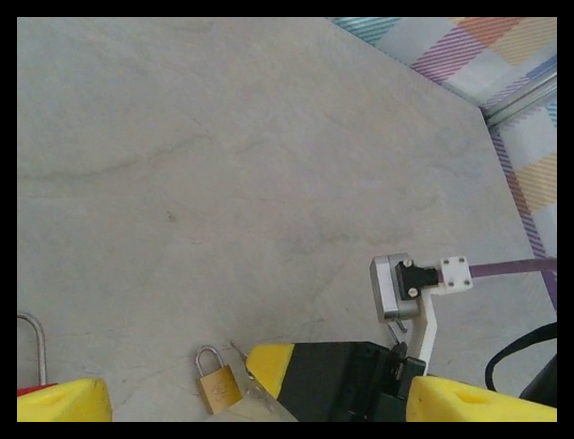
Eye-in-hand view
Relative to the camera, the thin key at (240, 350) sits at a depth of 29.8 cm.
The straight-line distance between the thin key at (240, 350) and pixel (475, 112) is 69.1 cm.
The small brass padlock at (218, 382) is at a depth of 26.7 cm.
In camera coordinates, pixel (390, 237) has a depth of 47.1 cm.
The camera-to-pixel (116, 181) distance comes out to 29.3 cm.
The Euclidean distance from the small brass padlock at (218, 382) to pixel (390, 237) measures 27.2 cm.
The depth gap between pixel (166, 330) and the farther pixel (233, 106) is 13.5 cm.
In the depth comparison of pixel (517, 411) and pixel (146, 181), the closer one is pixel (517, 411).
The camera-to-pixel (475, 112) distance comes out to 80.2 cm.
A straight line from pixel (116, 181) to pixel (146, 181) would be 2.3 cm long.
